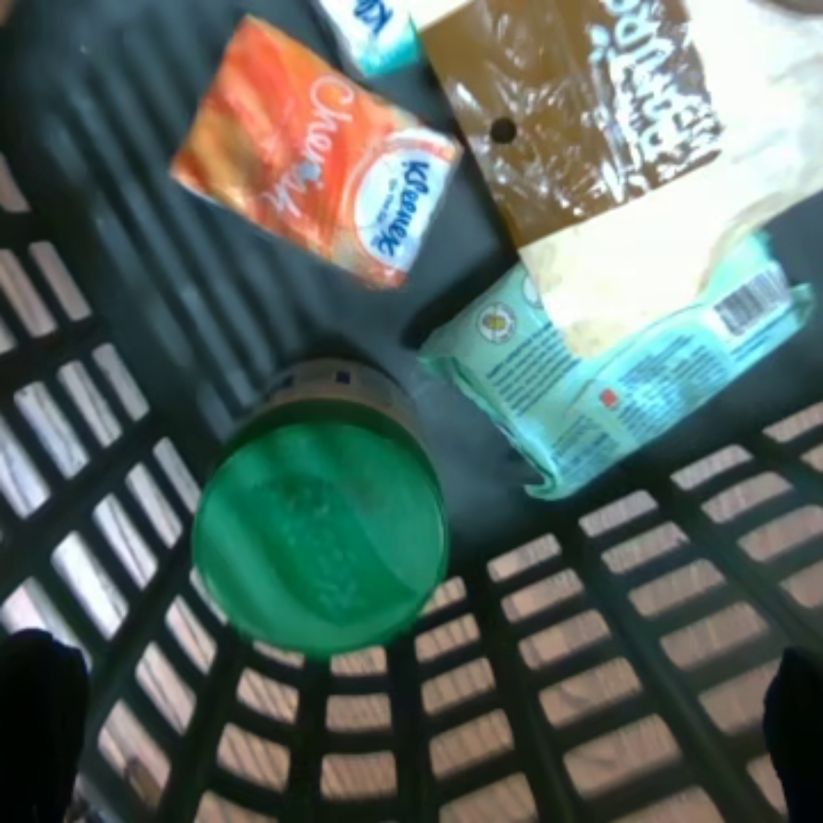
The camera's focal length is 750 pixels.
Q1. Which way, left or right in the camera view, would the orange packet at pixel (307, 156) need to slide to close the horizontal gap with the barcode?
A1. right

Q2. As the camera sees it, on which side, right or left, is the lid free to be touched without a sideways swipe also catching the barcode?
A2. left

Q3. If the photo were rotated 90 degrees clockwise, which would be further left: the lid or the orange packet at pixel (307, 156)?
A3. the lid

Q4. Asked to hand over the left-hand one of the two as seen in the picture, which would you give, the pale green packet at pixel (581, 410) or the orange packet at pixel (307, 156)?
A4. the orange packet

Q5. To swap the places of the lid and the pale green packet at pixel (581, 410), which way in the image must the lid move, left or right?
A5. right

